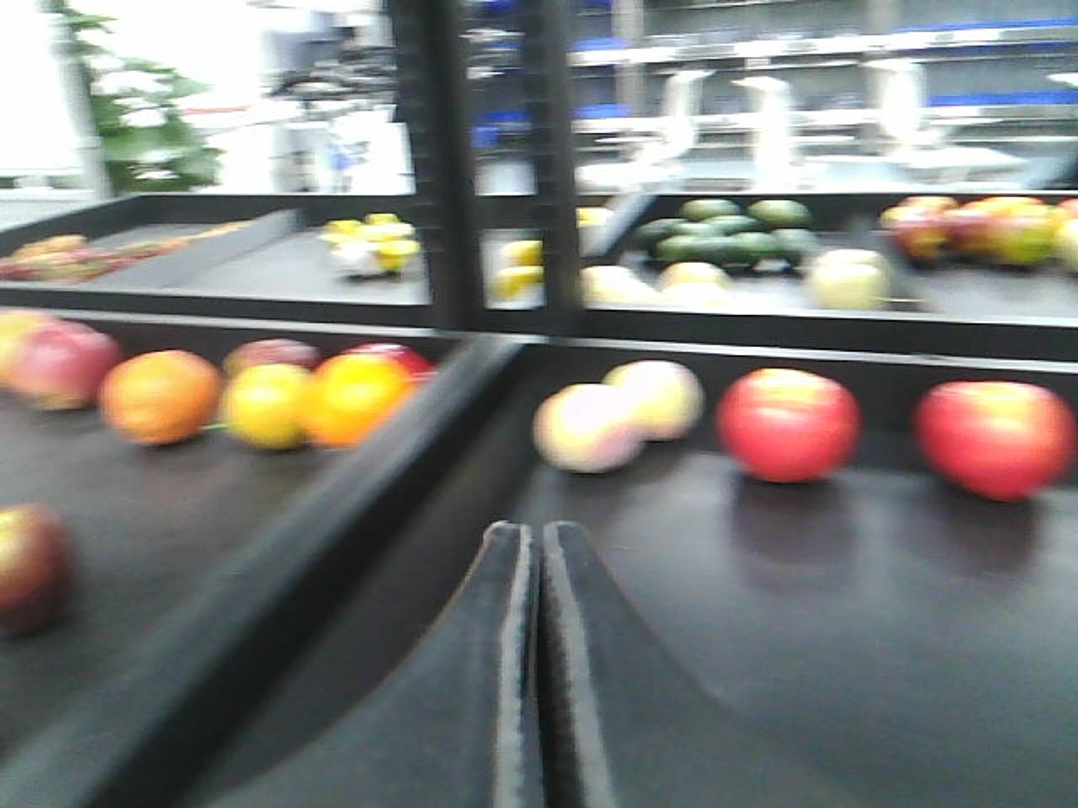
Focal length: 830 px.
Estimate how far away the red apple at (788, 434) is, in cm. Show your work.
Physical size ≈ 9.4 cm
Edges: (788, 369), (788, 480)
Size in the image = 480 - 369 = 111 px
Depth = focal length · physical size / size in the image = 830 · 9.4 / 111 = 70.3 cm
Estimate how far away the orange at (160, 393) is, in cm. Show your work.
Physical size ≈ 8.9 cm
Edges: (160, 352), (160, 443)
Size in the image = 443 - 352 = 91 px
Depth = focal length · physical size / size in the image = 830 · 8.9 / 91 = 81.2 cm
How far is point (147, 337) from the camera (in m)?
1.001
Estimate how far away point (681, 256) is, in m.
1.268
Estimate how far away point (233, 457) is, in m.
0.797
